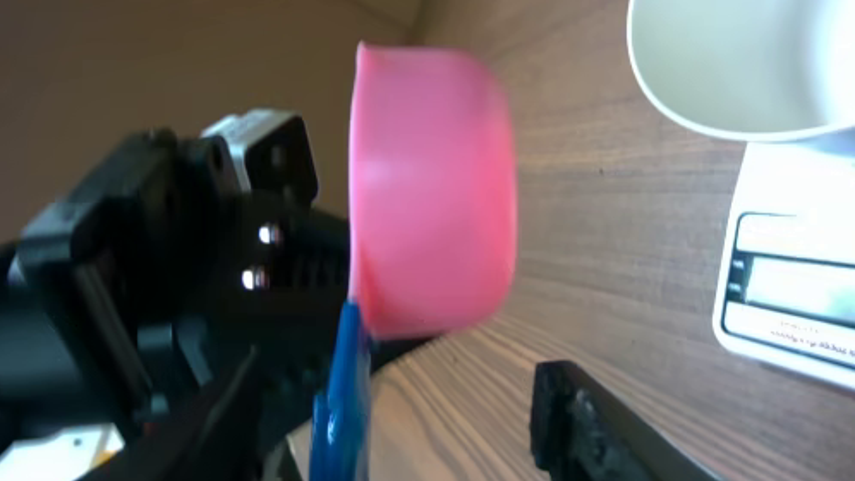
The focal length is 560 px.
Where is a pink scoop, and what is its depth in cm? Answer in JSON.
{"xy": [433, 158], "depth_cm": 10.8}
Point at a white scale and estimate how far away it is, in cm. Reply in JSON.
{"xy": [836, 308], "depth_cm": 20.7}
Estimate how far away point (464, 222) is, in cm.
10.8
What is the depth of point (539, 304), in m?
0.394
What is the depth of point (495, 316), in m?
0.439
